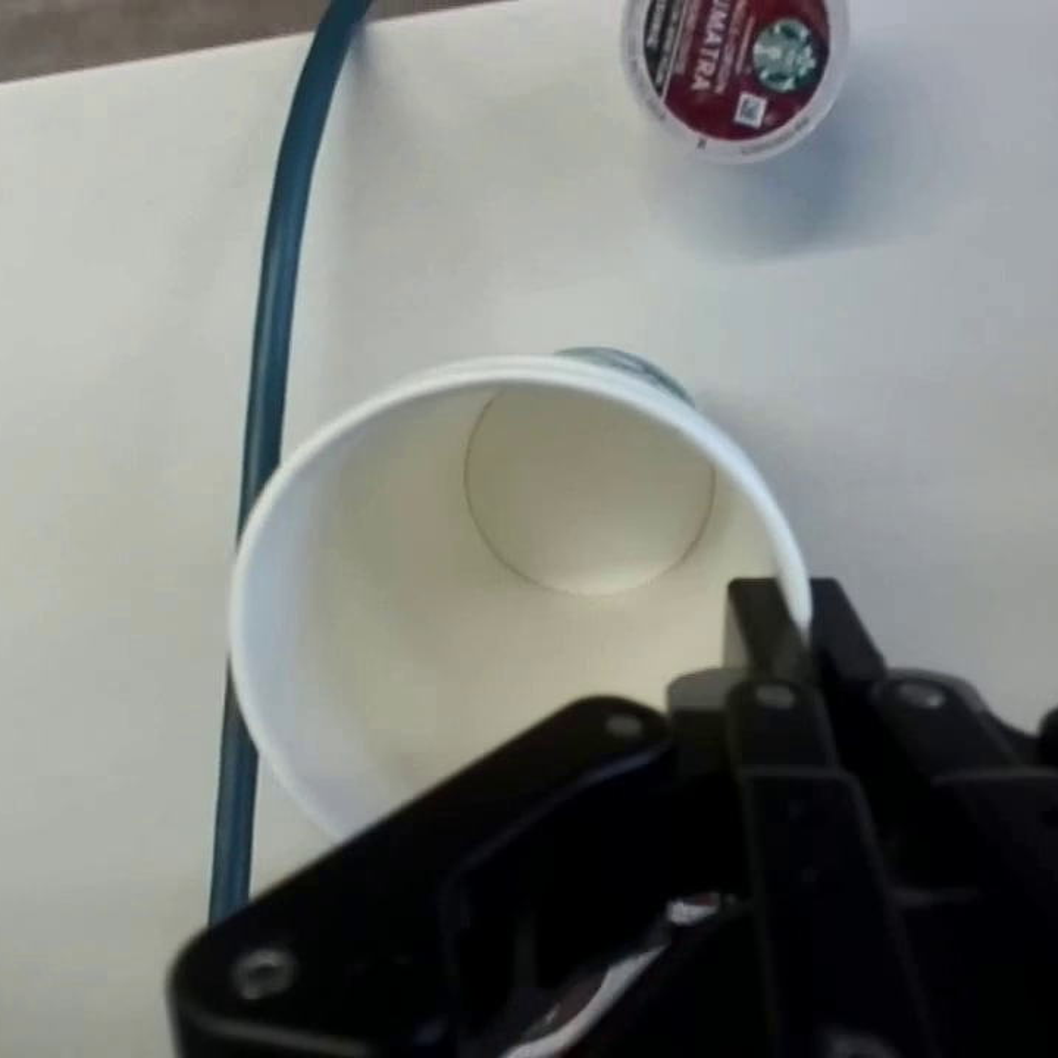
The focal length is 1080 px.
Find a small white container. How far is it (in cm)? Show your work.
Pixel: (731, 60)
Edge pixels: (629, 81), (841, 81)
Apparent size = 841 - 629 = 212 px
True size ≈ 4.6 cm
Distance = focal length * true size / apparent size = 1080 * 4.6 / 212 = 23.4 cm
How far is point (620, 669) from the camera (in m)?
0.222
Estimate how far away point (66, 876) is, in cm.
35.3
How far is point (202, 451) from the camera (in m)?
0.311
